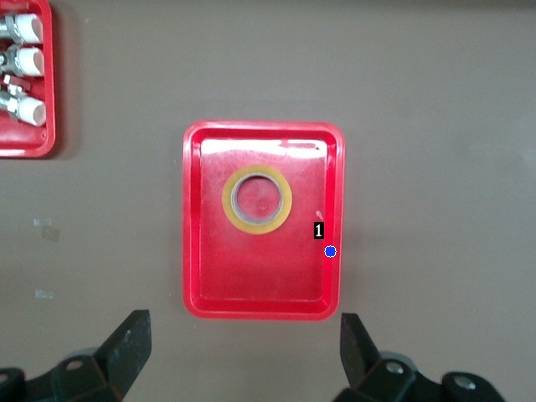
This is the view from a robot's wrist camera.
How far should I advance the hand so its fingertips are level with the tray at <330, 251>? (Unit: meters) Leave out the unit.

0.385

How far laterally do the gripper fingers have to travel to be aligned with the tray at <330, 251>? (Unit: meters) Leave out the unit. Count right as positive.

0.118

